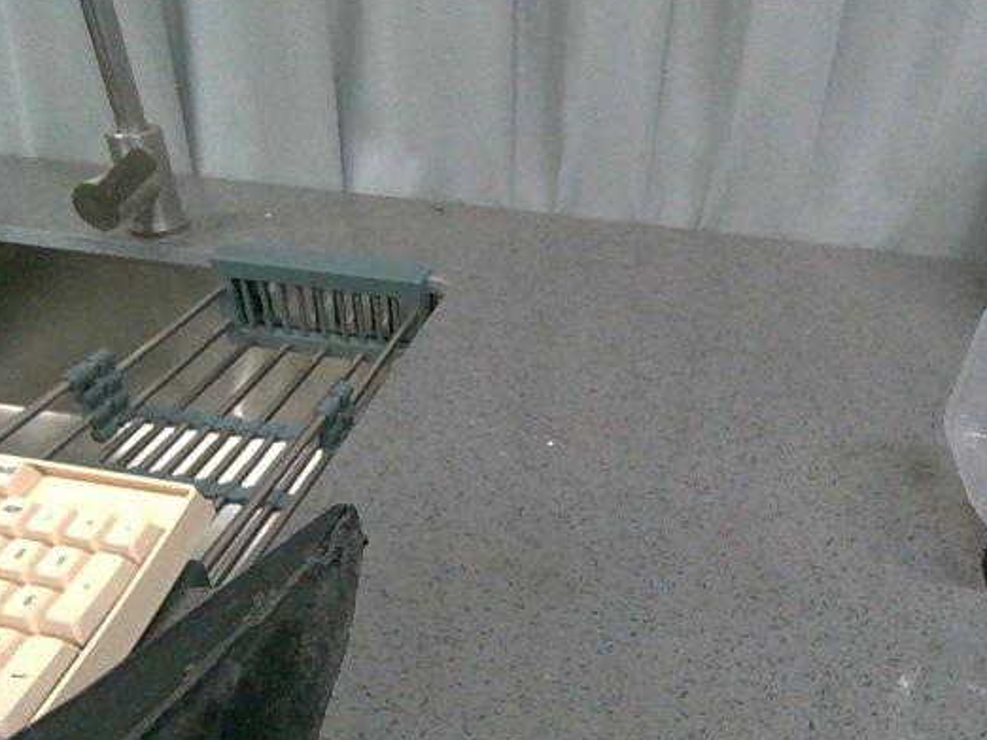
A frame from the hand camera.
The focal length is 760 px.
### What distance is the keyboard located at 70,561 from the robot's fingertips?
about 31.5cm

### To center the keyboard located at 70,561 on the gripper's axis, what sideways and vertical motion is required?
22.9cm left; 15.0cm down

